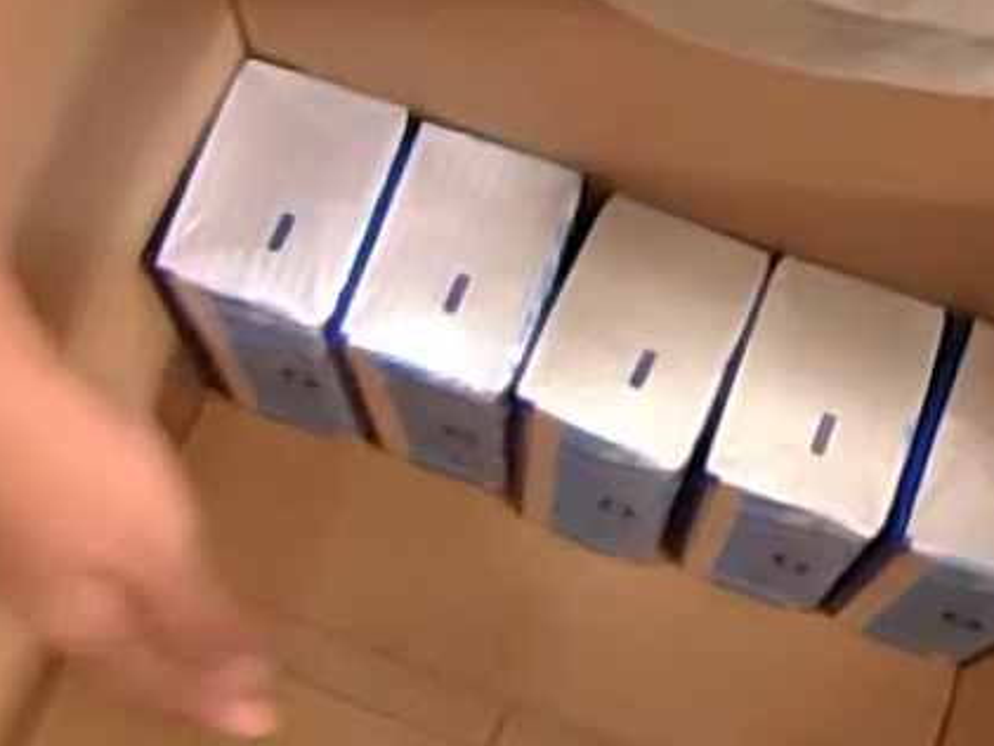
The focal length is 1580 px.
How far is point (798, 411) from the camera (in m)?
0.566
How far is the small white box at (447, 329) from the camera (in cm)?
61.5
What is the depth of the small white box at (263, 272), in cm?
60.6
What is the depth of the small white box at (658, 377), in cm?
61.0
